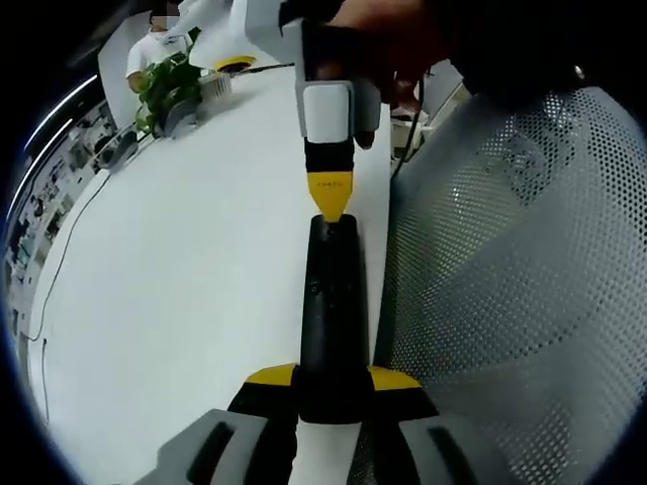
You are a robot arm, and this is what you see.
What's the depth to the white table located at (x=182, y=262)? Tell me briefly.
It's roughly 16.1 centimeters from the lens.
Judging by depth only, is point (x=218, y=205) nearer to the viewer than the black remote control located at (x=330, y=303)? (Y/N)
N.
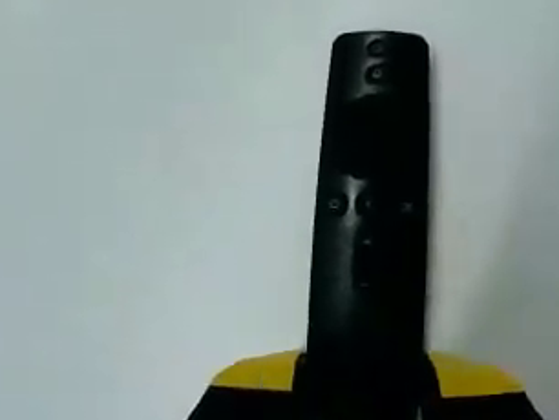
What's the depth to the long black plastic remote control located at (x=368, y=241)? Tell me briefly.
It's roughly 11.3 centimeters from the lens.
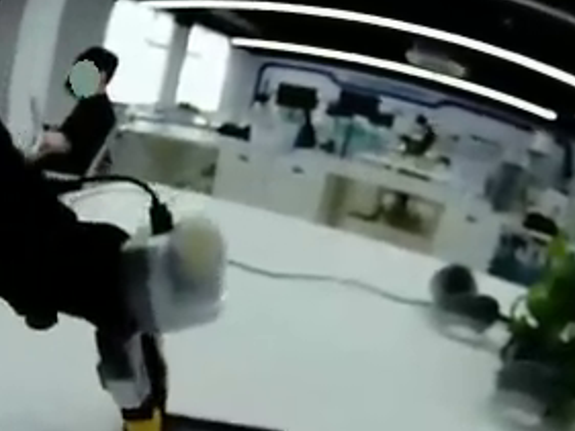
What's the depth to point (x=383, y=211)? Tell me briefly.
It's roughly 313.3 centimeters from the lens.
